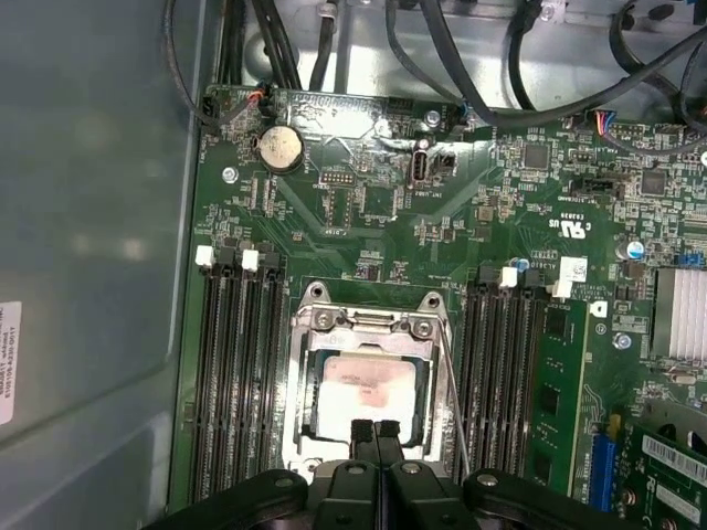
**What's the as-the-crow-flies distance from the spot at pixel 264,170 to the cpu cover at pixel 303,387?**
Approximately 10cm

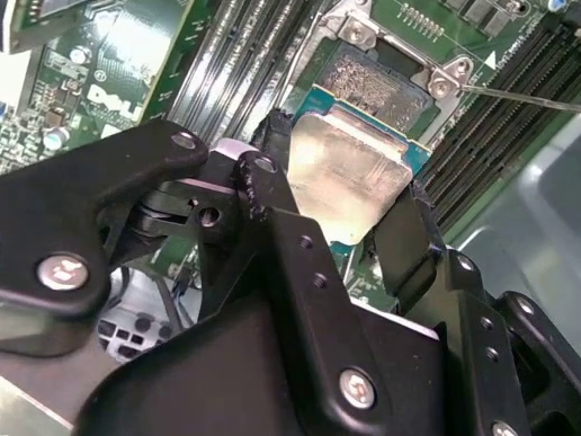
**What's the as-the-crow-flies distance from the thin locking lever at pixel 528,100 to the cpu at pixel 348,183?**
Approximately 11cm

